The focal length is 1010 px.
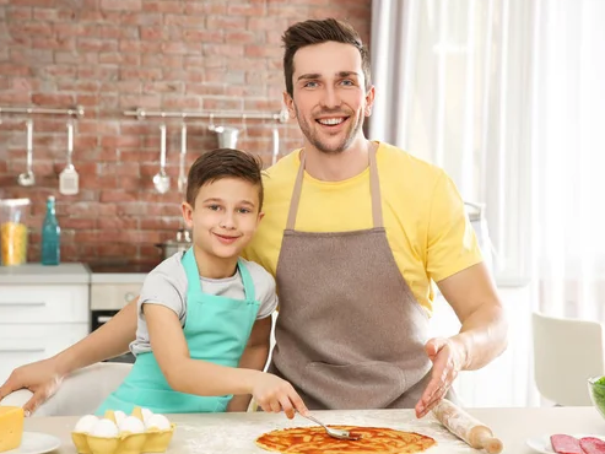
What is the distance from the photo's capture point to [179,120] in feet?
15.3

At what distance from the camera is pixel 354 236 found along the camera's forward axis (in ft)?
7.43

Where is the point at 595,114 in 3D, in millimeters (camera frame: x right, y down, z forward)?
(1175, -450, 4058)

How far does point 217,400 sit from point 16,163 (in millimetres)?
2780

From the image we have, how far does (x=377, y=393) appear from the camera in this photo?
2.18m

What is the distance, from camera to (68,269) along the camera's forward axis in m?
4.22

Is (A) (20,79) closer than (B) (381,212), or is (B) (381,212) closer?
(B) (381,212)

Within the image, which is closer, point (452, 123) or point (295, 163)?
point (295, 163)

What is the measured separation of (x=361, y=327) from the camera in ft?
7.33

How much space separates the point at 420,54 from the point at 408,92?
181 mm

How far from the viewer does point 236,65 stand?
4.74m

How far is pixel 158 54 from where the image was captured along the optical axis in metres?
4.65

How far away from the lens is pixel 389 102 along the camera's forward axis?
15.1 ft

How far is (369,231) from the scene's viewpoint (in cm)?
226

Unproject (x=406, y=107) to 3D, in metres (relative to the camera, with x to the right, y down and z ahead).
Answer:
(0.47, -0.54, 4.57)

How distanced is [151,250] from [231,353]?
104 inches

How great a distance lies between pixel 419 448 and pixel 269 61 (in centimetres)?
335

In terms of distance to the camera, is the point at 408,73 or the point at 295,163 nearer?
the point at 295,163

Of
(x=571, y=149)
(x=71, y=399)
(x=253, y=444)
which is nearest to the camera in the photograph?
(x=253, y=444)

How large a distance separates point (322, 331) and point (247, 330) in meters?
0.20

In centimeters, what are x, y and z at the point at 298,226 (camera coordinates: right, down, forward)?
(-1, 0, 231)

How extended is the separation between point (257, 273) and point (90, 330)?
6.46 feet

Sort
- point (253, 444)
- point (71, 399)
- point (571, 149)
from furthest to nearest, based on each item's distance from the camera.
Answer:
1. point (571, 149)
2. point (71, 399)
3. point (253, 444)
